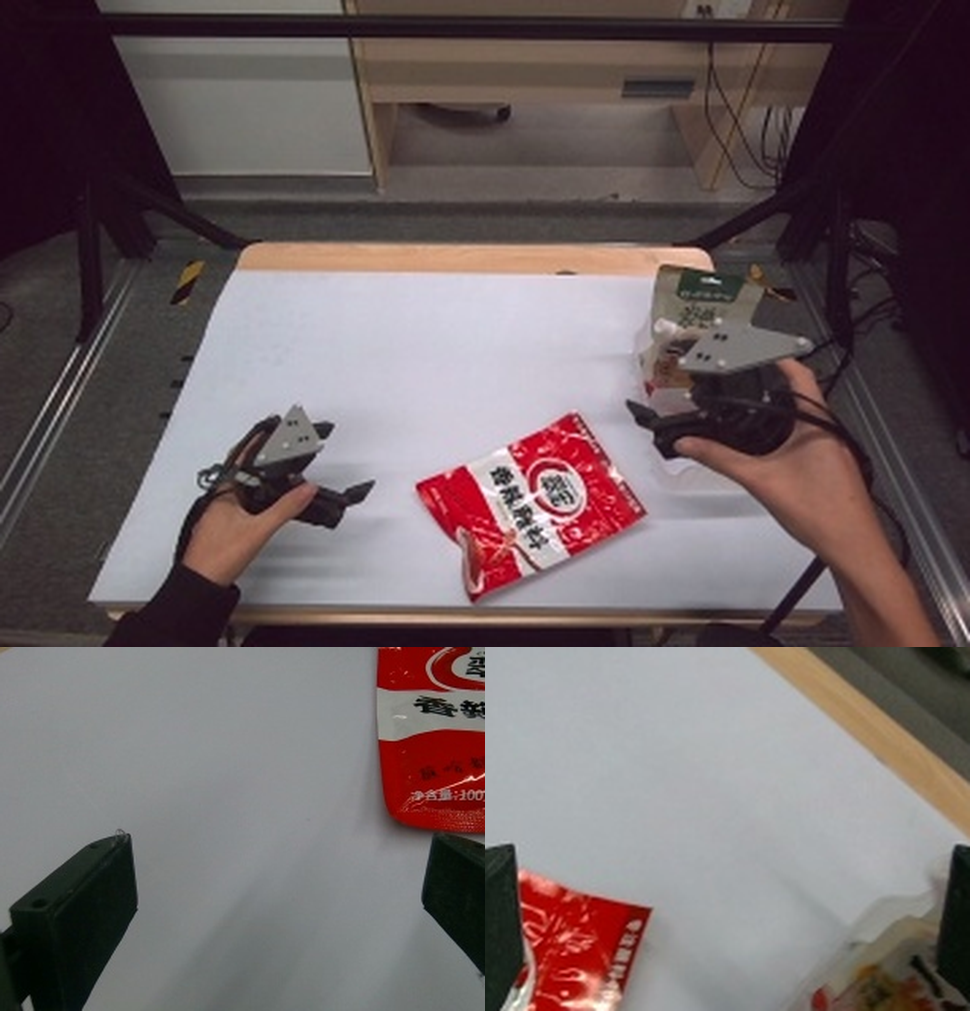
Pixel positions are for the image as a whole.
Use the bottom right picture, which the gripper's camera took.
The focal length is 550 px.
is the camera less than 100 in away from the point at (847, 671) Yes.
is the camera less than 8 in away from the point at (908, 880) No.
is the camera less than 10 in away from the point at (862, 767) No.
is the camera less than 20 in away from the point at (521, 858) Yes.
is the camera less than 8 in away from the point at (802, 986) No.
